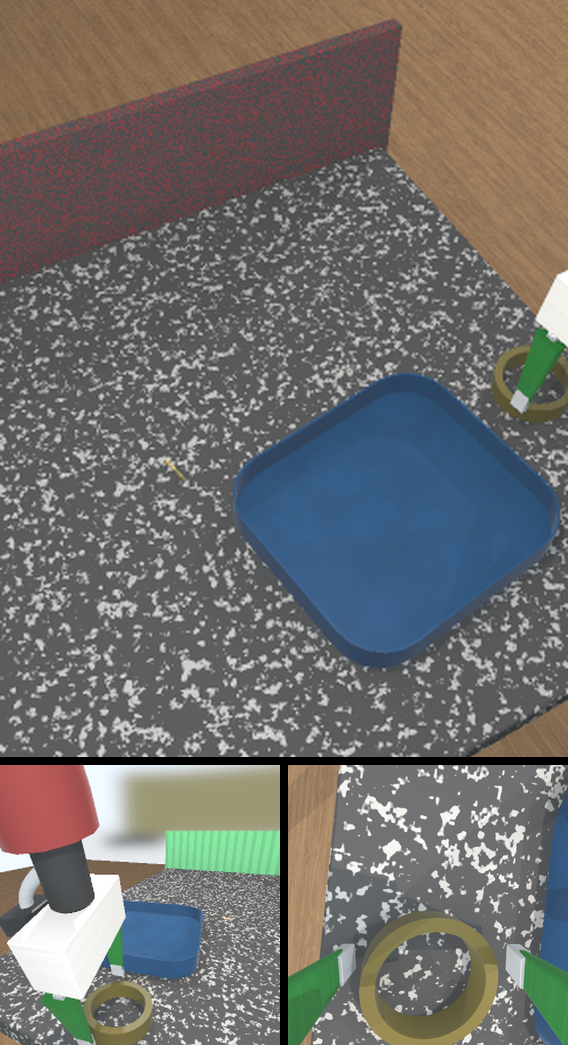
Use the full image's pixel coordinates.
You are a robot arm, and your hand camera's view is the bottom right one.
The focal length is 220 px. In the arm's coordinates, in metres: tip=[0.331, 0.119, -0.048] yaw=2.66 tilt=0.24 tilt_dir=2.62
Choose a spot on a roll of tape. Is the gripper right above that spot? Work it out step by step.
Roll of tape: pixel (442, 1021)
Where the gripper would land: (423, 947)
Offset right in the picture ≈ 0.012 m
Offset up in the picture ≈ -0.056 m
Picture right, in the arm's axes = (cos(yaw), sin(yaw)) = (cos(2.66), sin(2.66)) = (-0.886, 0.463)
Picture up, in the arm's axes = (-sin(yaw), cos(yaw)) = (-0.463, -0.886)
Move = offset right × picture right + offset up × picture up = 0.012 × (-0.886, 0.463) + (-0.056) × (-0.463, -0.886) = (0.015, 0.055) m
Goal = tip + move = (0.331, 0.119) + (0.015, 0.055) = (0.346, 0.174) m
Distance to move = √(0.015² + 0.055²) = 0.057 m
Lined up (within 0.02 m)? 0.057 ≥ 0.02, so no
